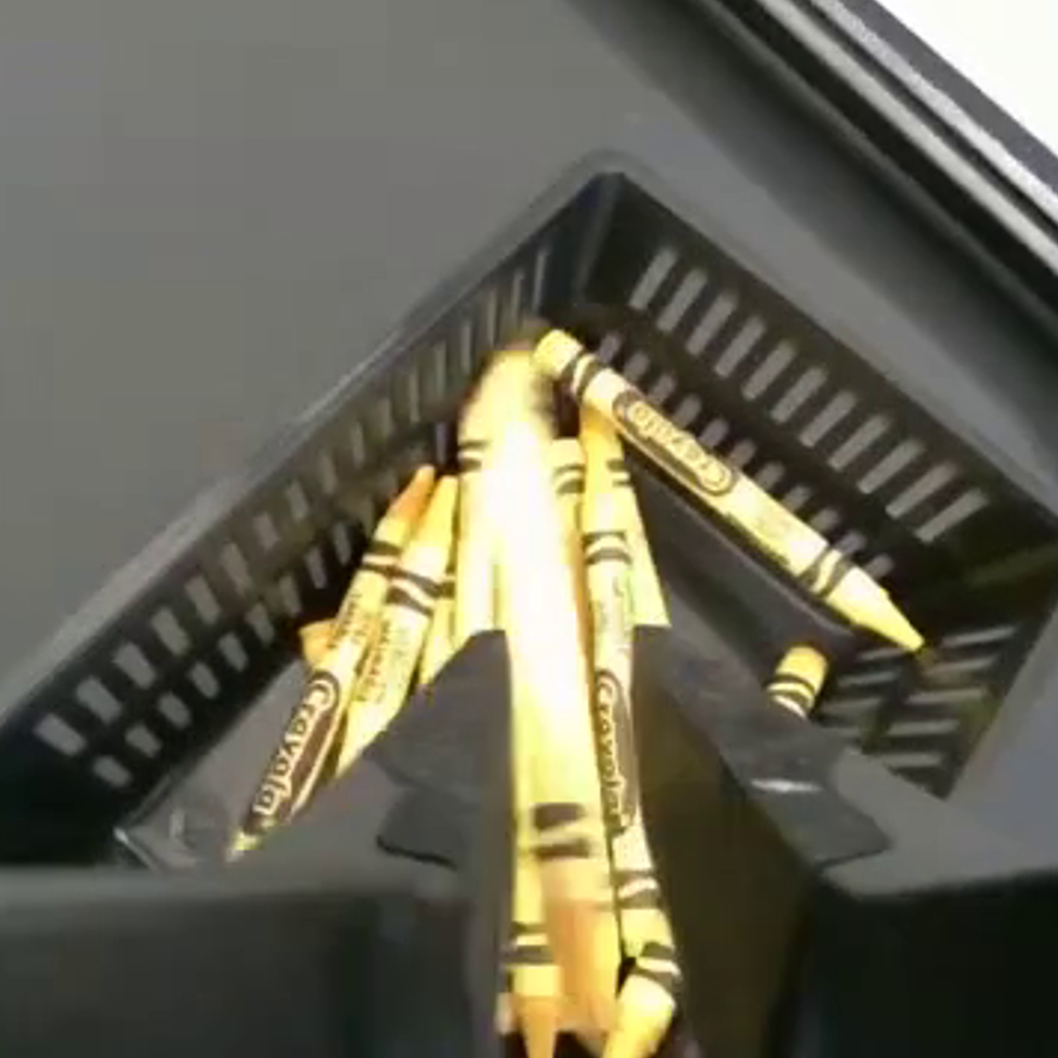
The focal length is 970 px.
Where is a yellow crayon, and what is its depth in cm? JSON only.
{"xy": [827, 575], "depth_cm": 18.4}
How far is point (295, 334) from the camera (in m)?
0.209
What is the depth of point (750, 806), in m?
0.071
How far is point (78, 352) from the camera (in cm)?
20.0
